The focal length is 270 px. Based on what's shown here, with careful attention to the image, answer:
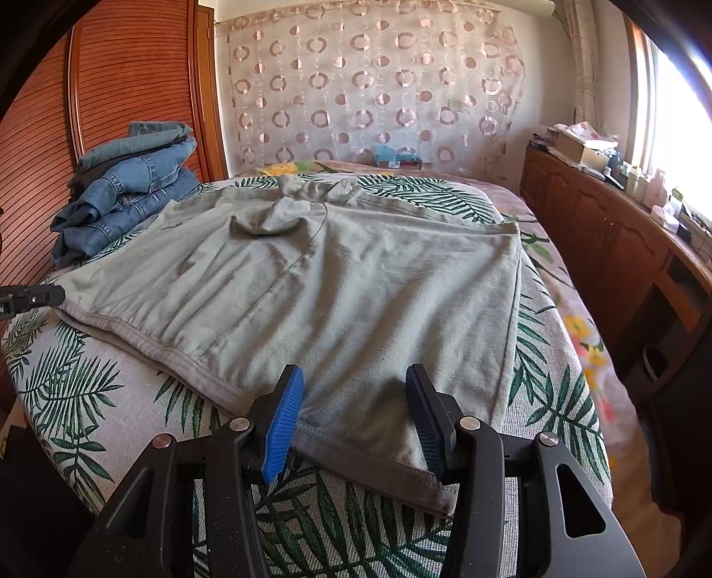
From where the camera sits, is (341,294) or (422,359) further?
(341,294)

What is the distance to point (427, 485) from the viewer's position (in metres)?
0.080

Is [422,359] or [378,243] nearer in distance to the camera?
[422,359]

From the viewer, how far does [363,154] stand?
6.068ft

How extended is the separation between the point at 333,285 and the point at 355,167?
4.454 ft

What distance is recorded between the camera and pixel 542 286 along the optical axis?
168mm

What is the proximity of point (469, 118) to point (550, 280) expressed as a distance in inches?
60.85

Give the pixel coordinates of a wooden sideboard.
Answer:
(600, 231)

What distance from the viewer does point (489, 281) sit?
16.9 cm

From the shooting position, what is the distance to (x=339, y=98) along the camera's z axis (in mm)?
1582

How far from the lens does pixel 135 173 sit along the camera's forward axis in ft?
0.920

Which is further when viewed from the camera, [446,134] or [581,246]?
[446,134]

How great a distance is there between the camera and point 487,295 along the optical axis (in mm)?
158

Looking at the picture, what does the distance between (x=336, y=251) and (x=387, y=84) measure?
198.5 centimetres

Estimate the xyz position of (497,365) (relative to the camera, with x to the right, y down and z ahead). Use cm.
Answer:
(7.1, 2.9, 12.0)

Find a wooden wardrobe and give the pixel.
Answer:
(111, 89)

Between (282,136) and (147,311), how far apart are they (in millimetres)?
2160

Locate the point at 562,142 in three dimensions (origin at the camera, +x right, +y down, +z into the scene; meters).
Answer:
(1.305, -1.013, 1.112)

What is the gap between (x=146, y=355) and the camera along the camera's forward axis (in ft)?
0.478
